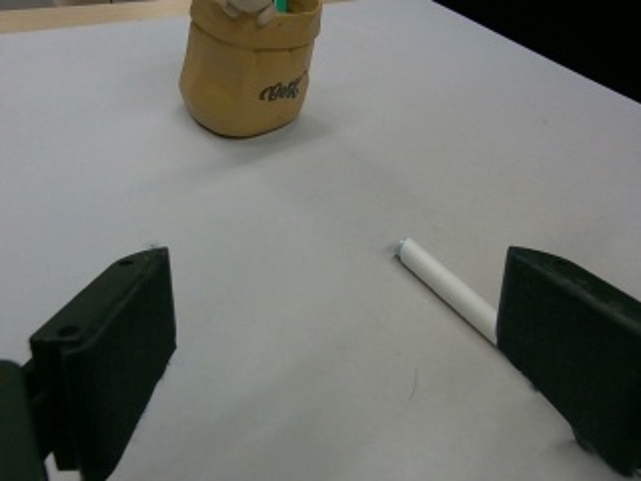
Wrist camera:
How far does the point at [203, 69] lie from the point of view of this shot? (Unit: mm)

256 millimeters

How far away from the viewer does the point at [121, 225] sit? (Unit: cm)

21.1 centimeters

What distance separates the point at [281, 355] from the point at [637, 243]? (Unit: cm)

25.2 centimeters

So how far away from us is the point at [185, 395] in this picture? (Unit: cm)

16.0 centimeters

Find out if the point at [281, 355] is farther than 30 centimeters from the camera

no

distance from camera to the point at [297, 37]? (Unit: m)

0.250 meters

